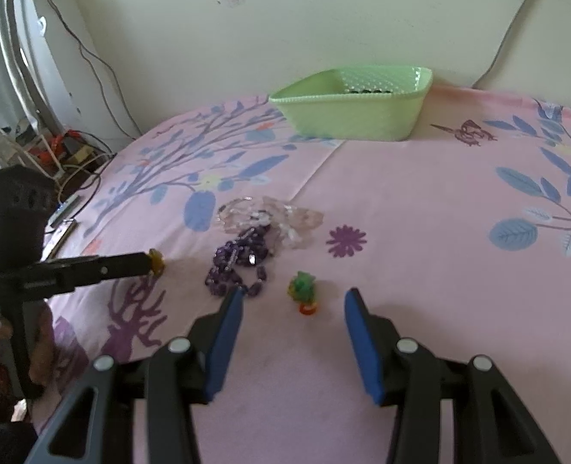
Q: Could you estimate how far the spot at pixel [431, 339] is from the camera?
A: 10.3 cm.
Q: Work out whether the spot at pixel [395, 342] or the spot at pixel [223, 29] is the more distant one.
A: The spot at pixel [223, 29].
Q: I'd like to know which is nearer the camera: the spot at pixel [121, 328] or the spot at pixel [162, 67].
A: The spot at pixel [121, 328].
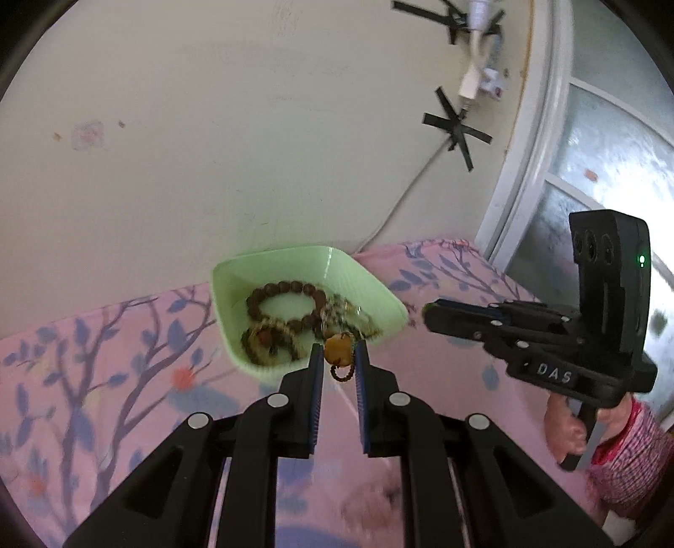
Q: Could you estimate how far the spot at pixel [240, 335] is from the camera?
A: 24.7 cm.
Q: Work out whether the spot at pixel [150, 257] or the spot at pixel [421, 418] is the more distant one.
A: The spot at pixel [150, 257].
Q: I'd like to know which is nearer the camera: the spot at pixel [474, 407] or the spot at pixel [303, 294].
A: The spot at pixel [474, 407].
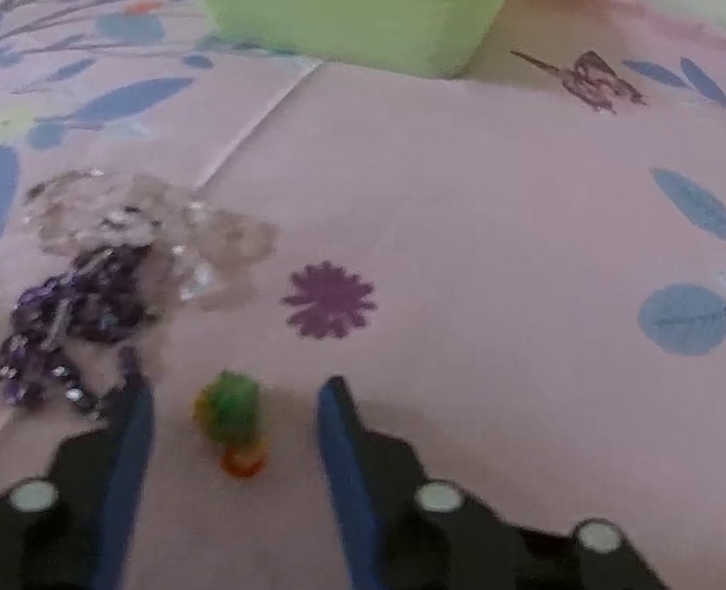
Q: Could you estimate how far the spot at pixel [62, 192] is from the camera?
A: 17.4 cm.
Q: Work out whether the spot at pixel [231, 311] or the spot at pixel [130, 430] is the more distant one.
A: The spot at pixel [231, 311].
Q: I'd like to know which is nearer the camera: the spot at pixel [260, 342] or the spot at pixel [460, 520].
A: The spot at pixel [460, 520].
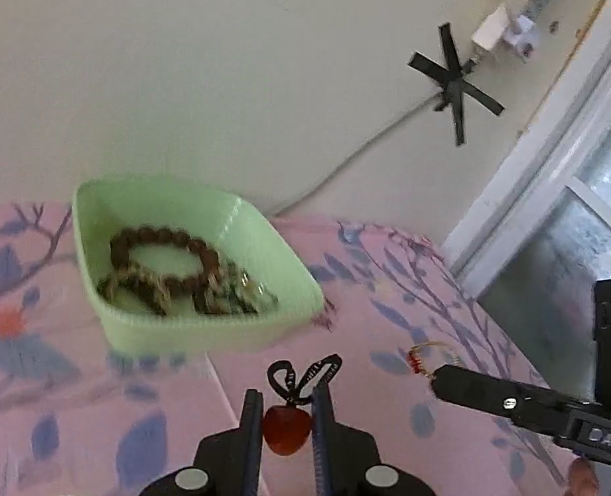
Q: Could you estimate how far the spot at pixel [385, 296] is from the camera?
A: 47.4 cm.
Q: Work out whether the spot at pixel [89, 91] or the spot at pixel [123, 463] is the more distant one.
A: The spot at pixel [89, 91].
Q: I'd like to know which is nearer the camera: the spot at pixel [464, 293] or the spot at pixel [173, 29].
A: The spot at pixel [173, 29].
